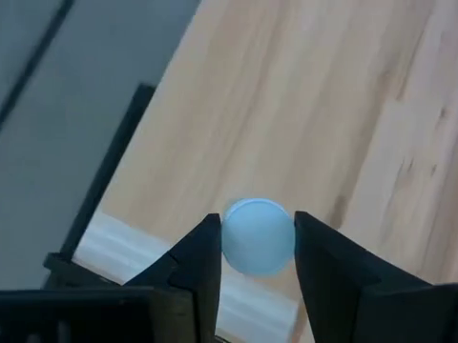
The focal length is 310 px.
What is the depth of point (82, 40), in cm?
154.1
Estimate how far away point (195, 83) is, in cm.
29.9
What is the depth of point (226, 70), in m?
0.296
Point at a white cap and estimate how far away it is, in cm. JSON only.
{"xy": [258, 229], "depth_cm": 10.4}
